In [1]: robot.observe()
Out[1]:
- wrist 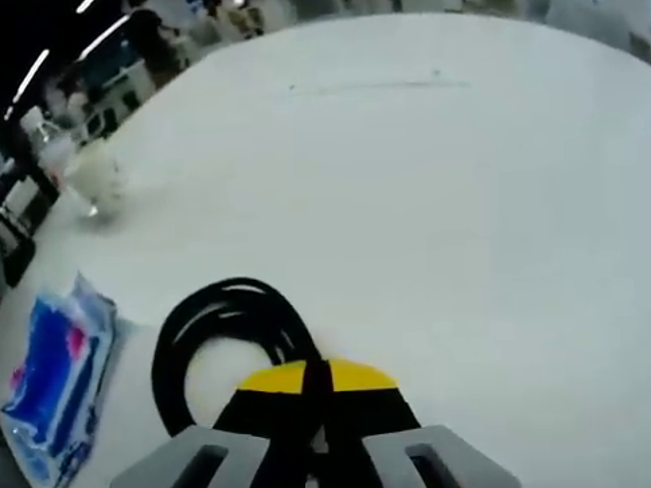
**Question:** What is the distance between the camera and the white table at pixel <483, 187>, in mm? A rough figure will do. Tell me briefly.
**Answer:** Estimated at 176 mm.

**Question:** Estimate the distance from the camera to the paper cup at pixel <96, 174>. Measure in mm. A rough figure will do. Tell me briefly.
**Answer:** Around 220 mm.

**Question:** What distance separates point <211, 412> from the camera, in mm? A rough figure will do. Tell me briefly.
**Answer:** Depth: 126 mm.

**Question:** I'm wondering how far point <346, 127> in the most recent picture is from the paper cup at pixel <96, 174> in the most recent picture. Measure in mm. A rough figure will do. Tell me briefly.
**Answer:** Estimated: 265 mm.

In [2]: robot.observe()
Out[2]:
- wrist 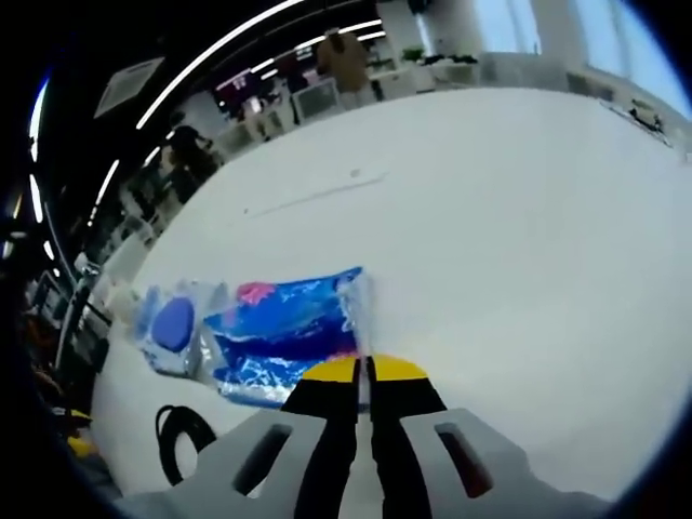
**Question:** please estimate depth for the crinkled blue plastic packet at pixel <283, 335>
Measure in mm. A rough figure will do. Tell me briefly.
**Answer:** About 131 mm from the camera.

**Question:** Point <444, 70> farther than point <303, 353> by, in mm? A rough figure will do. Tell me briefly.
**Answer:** Around 2017 mm, I think.

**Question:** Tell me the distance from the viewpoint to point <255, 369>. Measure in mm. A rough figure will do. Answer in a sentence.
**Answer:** The depth is 138 mm.

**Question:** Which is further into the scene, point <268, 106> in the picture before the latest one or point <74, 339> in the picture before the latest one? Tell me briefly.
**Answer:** Probably point <268, 106> in the picture before the latest one.

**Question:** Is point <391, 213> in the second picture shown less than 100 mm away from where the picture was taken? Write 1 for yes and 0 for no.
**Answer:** 0

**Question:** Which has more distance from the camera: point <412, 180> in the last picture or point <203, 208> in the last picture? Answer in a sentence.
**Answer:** It's point <203, 208> in the last picture.

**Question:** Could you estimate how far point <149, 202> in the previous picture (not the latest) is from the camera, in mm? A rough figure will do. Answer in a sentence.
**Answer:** I'd say 262 mm.

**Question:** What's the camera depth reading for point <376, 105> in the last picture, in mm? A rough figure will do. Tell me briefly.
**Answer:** Approximately 668 mm.

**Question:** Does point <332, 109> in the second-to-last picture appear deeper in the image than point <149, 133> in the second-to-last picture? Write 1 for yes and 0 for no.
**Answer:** 0

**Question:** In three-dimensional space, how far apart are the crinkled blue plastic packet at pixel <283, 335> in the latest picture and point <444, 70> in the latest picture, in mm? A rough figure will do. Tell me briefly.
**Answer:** Looks like 3435 mm.

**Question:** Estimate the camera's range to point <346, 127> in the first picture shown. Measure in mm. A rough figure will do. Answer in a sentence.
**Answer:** I'd estimate 256 mm.

